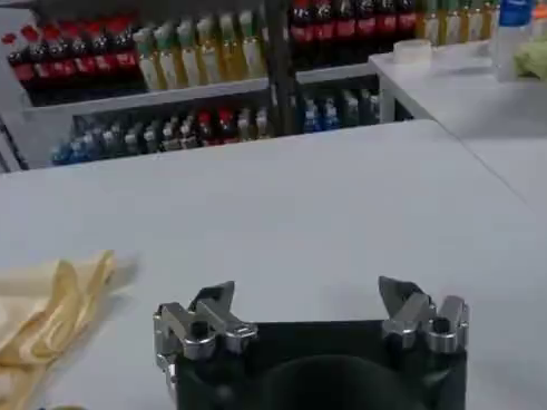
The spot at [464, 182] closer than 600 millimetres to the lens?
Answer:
yes
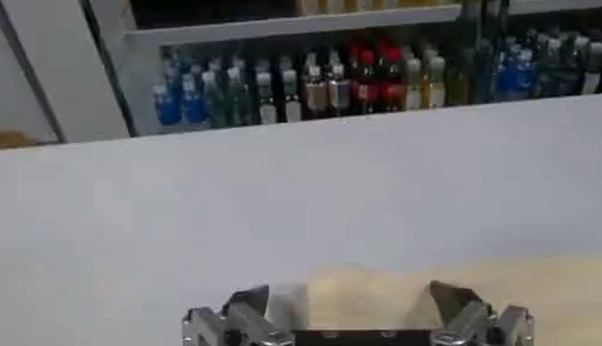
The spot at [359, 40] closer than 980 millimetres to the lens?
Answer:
no
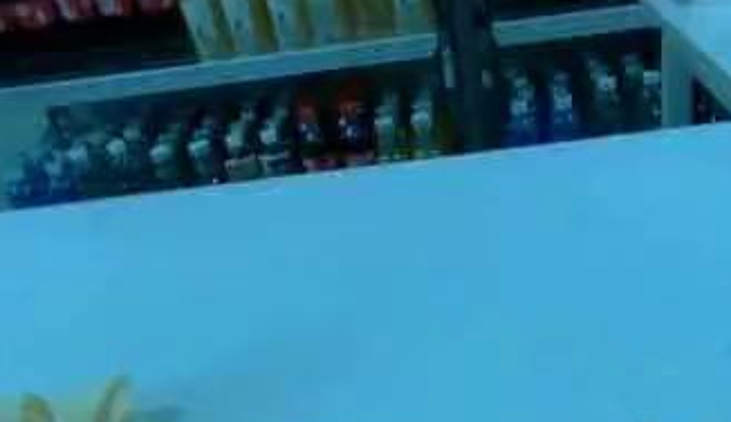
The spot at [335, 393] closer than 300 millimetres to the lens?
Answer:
no
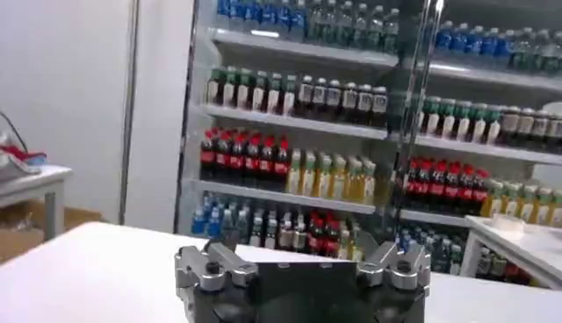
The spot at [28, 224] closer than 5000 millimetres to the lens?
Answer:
yes
